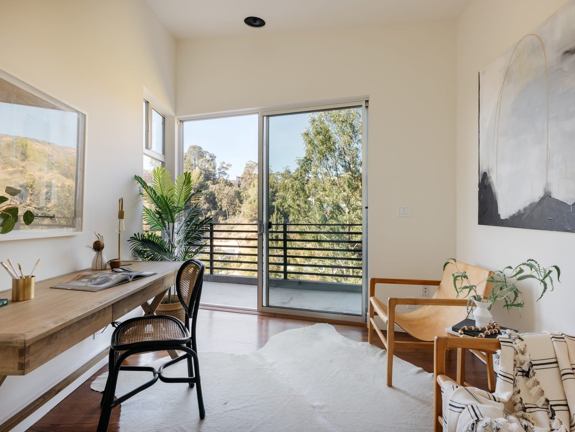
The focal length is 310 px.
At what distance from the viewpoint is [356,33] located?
10.1ft

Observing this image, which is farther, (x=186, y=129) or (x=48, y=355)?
(x=186, y=129)

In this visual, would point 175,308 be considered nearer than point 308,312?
Yes

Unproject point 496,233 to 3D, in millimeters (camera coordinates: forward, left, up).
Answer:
(2274, -1513, -128)

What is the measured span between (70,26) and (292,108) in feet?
6.48

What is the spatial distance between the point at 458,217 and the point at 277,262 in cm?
182

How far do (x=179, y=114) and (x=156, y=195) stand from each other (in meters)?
1.21

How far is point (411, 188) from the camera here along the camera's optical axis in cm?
295

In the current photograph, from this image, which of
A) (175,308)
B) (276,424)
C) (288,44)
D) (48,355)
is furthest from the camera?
(288,44)

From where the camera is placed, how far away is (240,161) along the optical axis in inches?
138

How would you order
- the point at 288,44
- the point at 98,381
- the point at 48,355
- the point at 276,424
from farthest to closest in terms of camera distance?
the point at 288,44, the point at 98,381, the point at 276,424, the point at 48,355

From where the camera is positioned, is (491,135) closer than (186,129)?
Yes

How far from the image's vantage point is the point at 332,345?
8.45 feet

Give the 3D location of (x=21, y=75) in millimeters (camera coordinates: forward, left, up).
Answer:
(1562, 1364, 722)

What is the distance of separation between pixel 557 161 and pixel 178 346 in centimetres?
216

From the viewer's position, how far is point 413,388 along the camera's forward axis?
198 centimetres

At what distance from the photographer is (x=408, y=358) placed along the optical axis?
2402 mm

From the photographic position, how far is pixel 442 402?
1304 millimetres

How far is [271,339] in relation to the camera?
2.69m

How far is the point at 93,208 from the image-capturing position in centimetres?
216

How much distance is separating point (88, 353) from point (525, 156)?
312cm

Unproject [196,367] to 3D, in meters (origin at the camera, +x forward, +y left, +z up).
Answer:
(1.66, 0.49, -0.82)

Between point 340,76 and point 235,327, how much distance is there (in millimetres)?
2676
